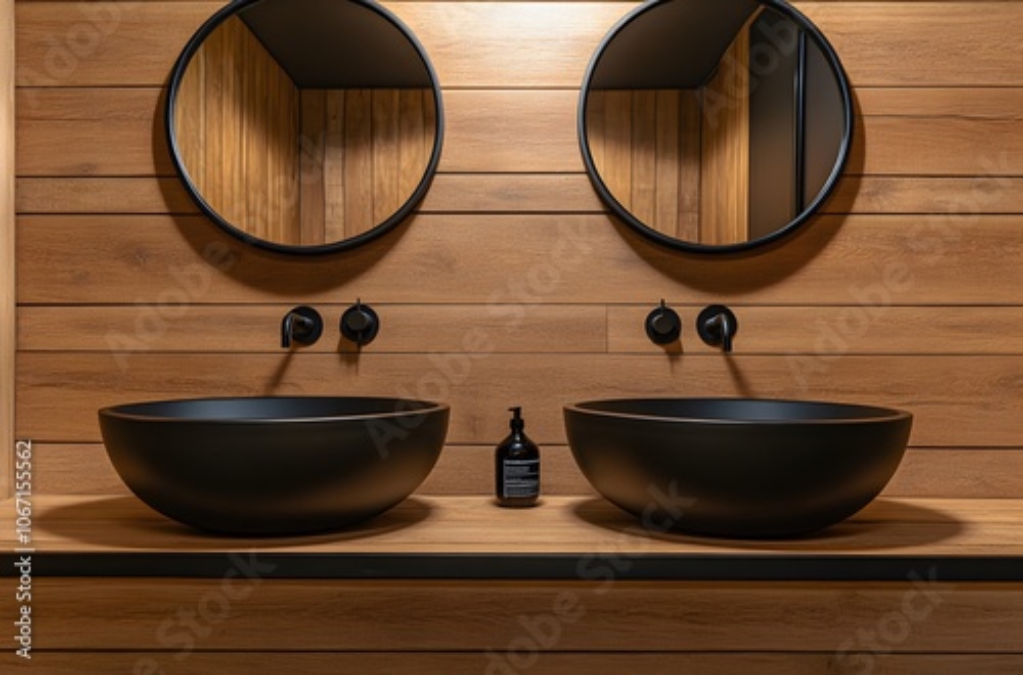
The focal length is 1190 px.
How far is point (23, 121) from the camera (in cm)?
173.0
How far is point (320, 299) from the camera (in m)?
1.727
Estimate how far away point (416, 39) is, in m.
1.718
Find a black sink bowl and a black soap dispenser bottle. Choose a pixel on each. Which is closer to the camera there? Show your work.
Black sink bowl: pixel (273, 459), depth: about 135.2 cm
Black soap dispenser bottle: pixel (516, 467), depth: about 159.9 cm
Compare the depths: 135.2 < 159.9
Closer to the camera: black sink bowl
